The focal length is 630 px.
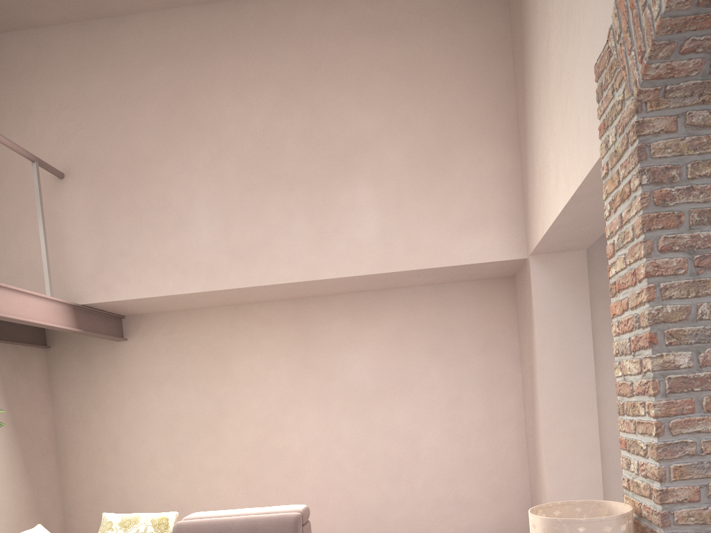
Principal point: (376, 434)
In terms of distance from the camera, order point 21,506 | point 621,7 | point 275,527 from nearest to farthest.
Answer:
point 621,7 < point 275,527 < point 21,506

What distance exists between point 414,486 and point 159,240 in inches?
108

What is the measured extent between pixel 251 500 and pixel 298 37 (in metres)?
3.54

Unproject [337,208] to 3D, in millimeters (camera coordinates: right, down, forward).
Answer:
(-280, -1619, 4507)

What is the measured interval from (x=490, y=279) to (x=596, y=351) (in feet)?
3.78

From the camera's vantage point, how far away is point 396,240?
4.48m

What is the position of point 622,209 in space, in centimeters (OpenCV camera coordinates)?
(91, -83, 233)

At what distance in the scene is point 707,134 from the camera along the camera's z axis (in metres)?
2.10

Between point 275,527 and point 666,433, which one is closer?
point 666,433

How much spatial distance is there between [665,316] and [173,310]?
420 cm

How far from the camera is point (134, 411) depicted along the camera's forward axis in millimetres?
5414

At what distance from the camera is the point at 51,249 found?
4.69m

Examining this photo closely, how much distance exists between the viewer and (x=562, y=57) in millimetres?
3041

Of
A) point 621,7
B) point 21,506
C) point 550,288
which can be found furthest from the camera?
point 21,506

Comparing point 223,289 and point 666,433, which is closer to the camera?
point 666,433

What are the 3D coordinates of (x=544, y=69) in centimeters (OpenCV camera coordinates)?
(91, -200, 344)

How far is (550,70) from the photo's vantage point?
3.28 m

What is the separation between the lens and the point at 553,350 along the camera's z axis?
4.37 m

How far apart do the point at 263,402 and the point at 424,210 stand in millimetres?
2037

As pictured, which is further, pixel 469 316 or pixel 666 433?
pixel 469 316

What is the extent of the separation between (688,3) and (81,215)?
166 inches

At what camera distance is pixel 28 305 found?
4103mm

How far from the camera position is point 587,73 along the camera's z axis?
265cm
